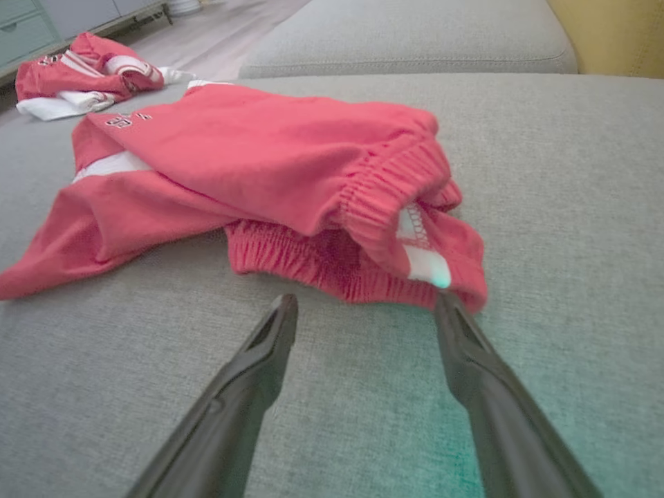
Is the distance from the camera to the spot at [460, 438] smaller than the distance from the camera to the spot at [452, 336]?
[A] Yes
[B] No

[B] No

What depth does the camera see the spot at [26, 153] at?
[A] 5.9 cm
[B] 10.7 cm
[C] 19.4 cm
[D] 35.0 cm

[D] 35.0 cm

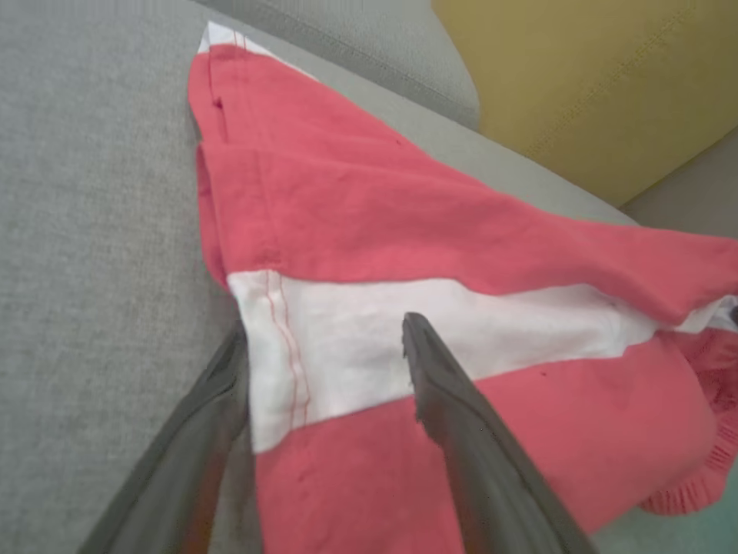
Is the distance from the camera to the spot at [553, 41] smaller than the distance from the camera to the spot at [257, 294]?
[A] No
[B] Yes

[A] No

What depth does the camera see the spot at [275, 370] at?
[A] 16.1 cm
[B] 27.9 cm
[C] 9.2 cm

[C] 9.2 cm

